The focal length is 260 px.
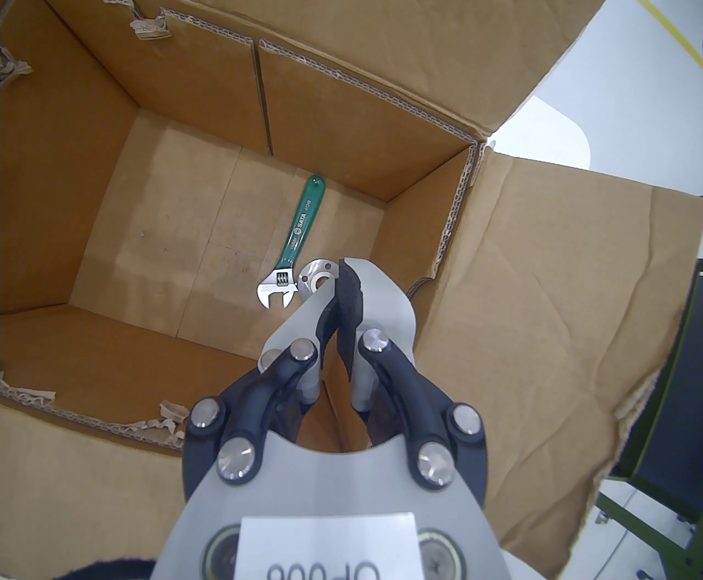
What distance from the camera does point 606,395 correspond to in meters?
0.129

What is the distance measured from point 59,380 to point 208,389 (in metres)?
0.092

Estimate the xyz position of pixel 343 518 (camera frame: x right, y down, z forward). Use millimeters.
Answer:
(1, 45, 49)

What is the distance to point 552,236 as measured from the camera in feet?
0.472

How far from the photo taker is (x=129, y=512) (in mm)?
131

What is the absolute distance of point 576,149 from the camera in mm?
353

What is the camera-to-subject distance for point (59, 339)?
7.75 inches

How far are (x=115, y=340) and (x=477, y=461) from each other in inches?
11.34

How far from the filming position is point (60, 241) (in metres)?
0.232

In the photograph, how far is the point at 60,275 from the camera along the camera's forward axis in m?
0.244

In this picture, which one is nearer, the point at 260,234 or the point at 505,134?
the point at 260,234

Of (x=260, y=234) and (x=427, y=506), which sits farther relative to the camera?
(x=260, y=234)

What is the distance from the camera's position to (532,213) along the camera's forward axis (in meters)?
0.148

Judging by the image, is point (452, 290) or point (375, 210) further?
point (375, 210)

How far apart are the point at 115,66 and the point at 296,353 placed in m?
0.286

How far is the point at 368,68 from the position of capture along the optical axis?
141mm

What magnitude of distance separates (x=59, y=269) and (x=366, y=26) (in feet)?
1.073

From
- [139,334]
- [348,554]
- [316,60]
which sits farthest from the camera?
[139,334]

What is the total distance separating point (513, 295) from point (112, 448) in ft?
0.772

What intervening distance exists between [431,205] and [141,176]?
0.958 ft

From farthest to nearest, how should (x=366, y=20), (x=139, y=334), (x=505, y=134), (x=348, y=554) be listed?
(x=505, y=134) → (x=139, y=334) → (x=366, y=20) → (x=348, y=554)

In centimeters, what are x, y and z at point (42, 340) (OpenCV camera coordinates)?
(-22.0, 4.2, 18.5)

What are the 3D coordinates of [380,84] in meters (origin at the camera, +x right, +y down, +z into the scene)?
(0.025, -0.115, 0.146)
